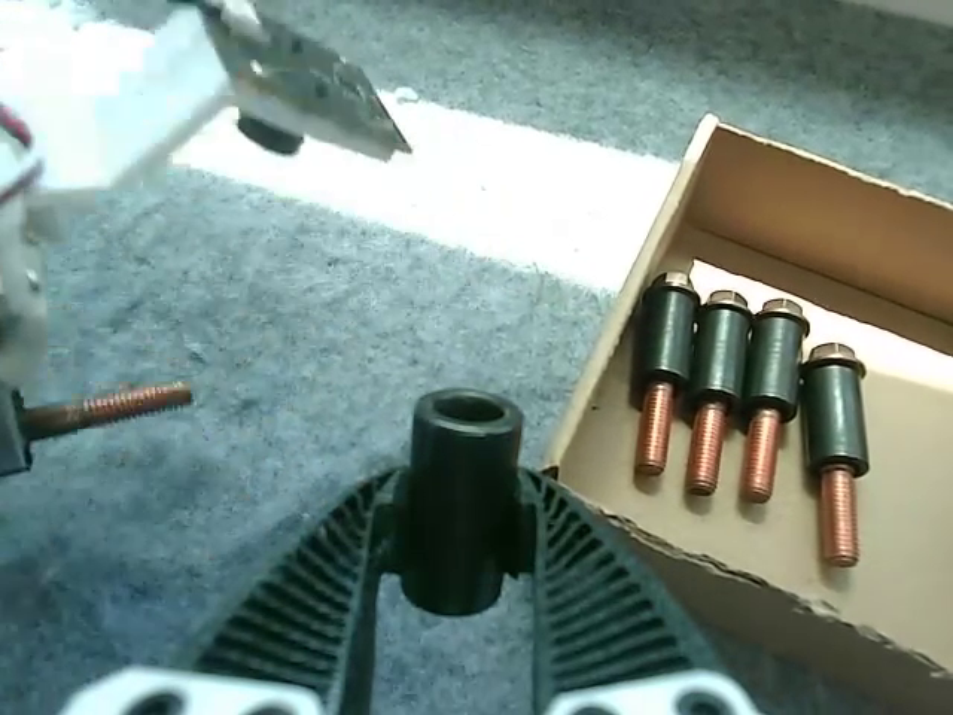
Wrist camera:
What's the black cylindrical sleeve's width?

About 0.020 metres.

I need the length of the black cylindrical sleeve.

close to 0.040 metres

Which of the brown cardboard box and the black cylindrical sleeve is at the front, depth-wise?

The black cylindrical sleeve is closest.

